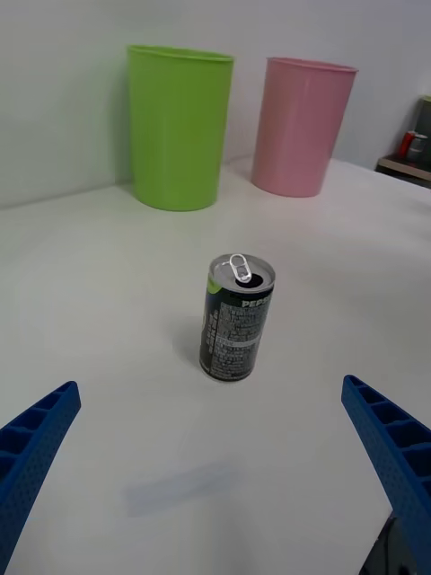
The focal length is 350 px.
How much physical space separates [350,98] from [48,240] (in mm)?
1008

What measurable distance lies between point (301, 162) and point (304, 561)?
0.604m

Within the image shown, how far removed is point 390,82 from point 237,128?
742 mm

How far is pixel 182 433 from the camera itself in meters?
0.270

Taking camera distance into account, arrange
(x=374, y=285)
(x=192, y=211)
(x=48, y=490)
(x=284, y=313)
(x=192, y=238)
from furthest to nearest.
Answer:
(x=192, y=211)
(x=192, y=238)
(x=374, y=285)
(x=284, y=313)
(x=48, y=490)

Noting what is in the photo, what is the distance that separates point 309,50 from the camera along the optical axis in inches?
32.94

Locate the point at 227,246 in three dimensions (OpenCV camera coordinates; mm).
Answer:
(19, -61, 508)

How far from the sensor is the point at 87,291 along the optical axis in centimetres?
39.7

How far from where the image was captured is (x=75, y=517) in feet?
0.716

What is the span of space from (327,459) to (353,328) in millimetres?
166

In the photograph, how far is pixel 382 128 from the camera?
131.5 cm

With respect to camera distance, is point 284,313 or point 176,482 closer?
point 176,482

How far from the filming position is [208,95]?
0.497 m

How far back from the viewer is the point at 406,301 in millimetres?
440

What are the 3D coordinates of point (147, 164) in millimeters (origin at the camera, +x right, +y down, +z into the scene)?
(-105, -196, 555)

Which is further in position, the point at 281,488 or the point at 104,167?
the point at 104,167

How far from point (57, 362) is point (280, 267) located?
0.977 feet

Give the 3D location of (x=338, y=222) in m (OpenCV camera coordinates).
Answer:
(0.218, -0.117, 0.615)

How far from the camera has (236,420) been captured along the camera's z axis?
28.3 cm

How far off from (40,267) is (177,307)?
0.180m

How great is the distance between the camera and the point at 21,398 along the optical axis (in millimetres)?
282

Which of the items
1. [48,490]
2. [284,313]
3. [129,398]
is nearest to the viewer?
[48,490]

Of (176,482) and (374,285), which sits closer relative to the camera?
(176,482)
